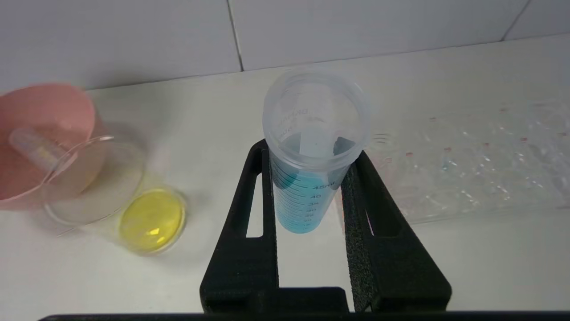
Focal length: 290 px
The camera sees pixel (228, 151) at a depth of 0.37 m.
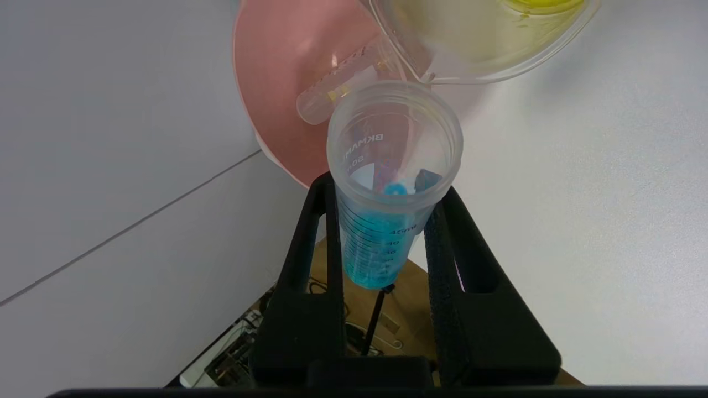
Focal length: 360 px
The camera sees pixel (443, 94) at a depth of 0.26 m.
